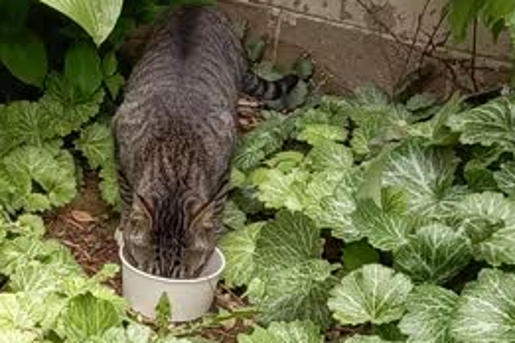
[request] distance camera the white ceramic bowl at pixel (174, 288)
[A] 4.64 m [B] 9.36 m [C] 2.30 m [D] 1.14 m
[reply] [D] 1.14 m
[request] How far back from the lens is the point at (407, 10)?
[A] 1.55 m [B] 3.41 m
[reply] [A] 1.55 m
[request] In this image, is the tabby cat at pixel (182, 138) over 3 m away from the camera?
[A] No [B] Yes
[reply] [A] No
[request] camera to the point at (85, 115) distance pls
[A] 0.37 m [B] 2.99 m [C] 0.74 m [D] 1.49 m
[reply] [D] 1.49 m
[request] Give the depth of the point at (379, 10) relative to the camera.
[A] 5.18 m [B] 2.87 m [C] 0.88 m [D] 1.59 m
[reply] [D] 1.59 m
